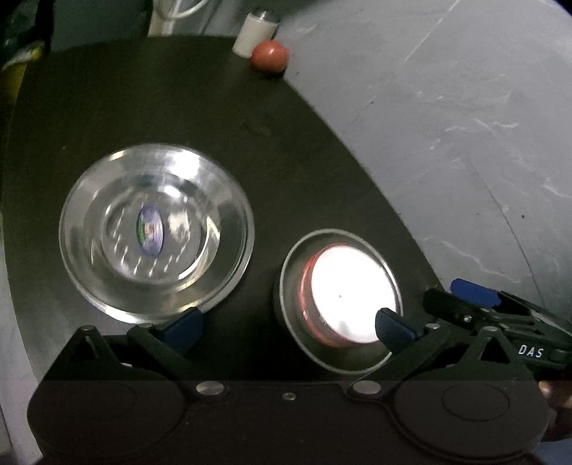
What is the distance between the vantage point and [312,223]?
31.1cm

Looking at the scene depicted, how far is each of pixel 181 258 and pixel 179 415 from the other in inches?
7.25

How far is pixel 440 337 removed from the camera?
0.081 meters

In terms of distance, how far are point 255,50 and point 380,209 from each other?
36.8 centimetres

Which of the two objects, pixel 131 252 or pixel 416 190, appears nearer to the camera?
pixel 131 252

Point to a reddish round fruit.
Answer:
(269, 57)

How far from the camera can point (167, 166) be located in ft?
0.748

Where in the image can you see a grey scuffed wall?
(447, 125)

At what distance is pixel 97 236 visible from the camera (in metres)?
0.182

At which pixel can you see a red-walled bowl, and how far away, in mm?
[352, 295], 207 mm

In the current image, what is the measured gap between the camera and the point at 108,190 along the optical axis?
19.5cm

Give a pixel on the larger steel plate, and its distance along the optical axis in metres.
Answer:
(157, 229), 0.214 metres

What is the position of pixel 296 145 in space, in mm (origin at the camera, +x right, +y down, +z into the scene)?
(9, -144, 368)

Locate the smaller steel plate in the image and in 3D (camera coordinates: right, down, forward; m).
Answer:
[293, 322], at (0.003, 0.055, 0.185)

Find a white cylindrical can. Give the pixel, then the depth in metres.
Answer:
(255,32), 0.400 metres

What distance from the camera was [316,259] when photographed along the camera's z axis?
0.209 meters

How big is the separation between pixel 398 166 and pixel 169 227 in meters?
0.334

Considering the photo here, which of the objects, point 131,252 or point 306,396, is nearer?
point 306,396

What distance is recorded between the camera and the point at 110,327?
16.8 cm

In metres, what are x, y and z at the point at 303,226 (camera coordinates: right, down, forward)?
(0.015, -0.020, 0.302)

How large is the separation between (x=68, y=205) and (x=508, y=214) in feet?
1.600

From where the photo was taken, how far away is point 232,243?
0.729 feet

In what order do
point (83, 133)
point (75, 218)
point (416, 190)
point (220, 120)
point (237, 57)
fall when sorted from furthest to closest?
1. point (237, 57)
2. point (416, 190)
3. point (220, 120)
4. point (83, 133)
5. point (75, 218)
